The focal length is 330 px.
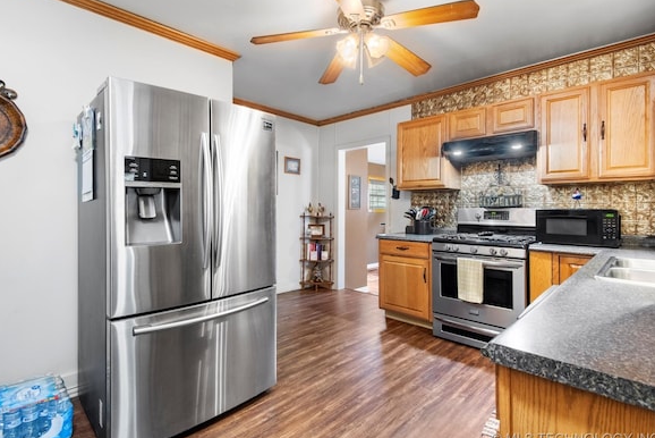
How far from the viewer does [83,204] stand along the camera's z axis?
81.1 inches

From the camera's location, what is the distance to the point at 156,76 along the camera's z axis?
256cm

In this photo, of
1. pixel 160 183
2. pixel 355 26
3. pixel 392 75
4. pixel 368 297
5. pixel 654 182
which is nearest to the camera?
pixel 160 183

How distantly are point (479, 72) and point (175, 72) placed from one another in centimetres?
284

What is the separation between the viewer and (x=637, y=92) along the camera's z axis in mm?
2382

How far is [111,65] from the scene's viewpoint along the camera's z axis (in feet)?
7.72

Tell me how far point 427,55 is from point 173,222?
2549 mm

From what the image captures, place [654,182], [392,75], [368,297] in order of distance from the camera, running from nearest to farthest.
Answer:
[654,182], [392,75], [368,297]

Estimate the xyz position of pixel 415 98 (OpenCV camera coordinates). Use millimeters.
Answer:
(1077, -1484, 4031)

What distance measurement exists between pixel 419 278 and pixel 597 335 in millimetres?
2634

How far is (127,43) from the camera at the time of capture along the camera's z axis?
2.42m

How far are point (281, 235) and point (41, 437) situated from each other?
11.0 feet

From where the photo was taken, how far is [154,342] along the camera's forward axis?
1689mm

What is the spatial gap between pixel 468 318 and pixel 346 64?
2334 millimetres

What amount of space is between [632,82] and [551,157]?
72 centimetres

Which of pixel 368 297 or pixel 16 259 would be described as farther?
pixel 368 297

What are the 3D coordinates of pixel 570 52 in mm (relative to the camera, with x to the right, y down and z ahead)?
(2144, -1466, 2861)

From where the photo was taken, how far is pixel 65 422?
1.80m

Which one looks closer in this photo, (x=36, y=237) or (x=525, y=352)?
(x=525, y=352)

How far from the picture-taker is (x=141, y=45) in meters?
2.48

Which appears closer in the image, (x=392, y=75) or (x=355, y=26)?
(x=355, y=26)

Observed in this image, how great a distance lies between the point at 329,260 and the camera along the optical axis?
5.04 meters

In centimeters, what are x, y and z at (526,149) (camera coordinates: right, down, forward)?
(179, -63, 295)
